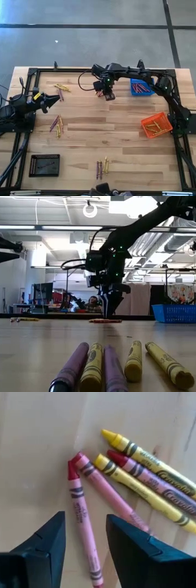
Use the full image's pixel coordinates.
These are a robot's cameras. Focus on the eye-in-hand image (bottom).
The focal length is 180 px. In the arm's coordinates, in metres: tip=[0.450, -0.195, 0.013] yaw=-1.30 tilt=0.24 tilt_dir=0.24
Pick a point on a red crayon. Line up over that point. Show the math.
Red crayon: pixel (81, 522)
Spot straight below the gripper: (89, 515)
Offset right in the picture ~ -0.004 m
Offset up in the picture ~ -0.005 m
Picture right, in the arm's axes = (cos(yaw), sin(yaw)) = (cos(-1.30), sin(-1.30)) = (0.267, -0.964)
Picture up, in the arm's axes = (-sin(yaw), cos(yaw)) = (0.964, 0.267)
Move = offset right * picture right + offset up * picture up = -0.004 * (0.267, -0.964) + (-0.005) * (0.964, 0.267) = (-0.006, 0.003) m
Target = tip + move = (0.450, -0.195) + (-0.006, 0.003) = (0.444, -0.192) m
Length of the move = sqrt((-0.006)**2 + 0.003**2) = 0.007 m
Already lined up (within 0.02 m)? 0.007 < 0.02, so yes
